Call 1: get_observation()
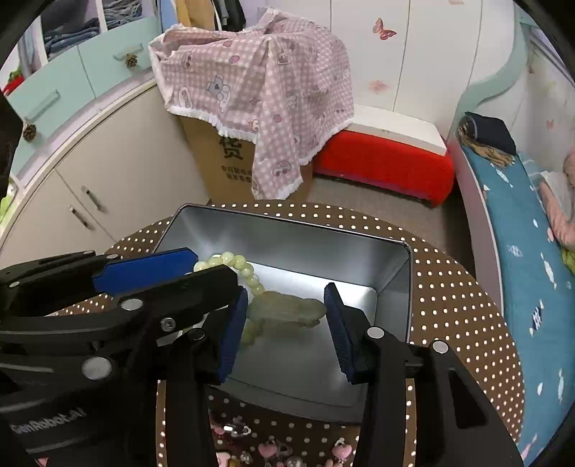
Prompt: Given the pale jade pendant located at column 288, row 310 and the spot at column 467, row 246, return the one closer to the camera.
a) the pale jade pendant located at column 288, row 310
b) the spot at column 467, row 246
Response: a

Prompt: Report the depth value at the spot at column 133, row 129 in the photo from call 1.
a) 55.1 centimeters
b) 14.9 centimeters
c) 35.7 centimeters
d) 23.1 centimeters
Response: a

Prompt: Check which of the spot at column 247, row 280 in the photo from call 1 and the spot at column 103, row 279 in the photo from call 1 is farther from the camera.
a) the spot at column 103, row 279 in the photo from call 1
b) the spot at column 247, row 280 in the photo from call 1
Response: b

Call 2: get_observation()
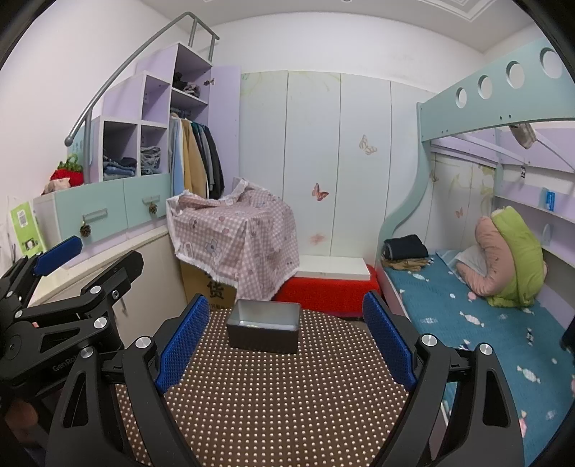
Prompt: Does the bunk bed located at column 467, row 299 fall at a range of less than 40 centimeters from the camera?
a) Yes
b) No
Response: b

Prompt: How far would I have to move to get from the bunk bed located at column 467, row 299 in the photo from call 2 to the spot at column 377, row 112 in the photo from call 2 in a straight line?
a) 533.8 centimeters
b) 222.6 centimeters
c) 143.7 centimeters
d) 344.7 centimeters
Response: c

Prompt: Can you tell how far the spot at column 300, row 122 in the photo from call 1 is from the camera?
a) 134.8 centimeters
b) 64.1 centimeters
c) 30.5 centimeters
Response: b

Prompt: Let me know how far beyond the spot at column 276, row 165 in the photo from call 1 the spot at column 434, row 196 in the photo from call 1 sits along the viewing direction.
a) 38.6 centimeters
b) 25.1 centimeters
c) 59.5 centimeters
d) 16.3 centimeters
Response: a

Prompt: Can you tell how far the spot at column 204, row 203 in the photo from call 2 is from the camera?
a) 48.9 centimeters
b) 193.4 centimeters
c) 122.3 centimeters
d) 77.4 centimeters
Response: c

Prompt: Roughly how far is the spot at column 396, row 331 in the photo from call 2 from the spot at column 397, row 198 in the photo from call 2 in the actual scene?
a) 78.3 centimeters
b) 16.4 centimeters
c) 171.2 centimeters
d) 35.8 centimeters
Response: c

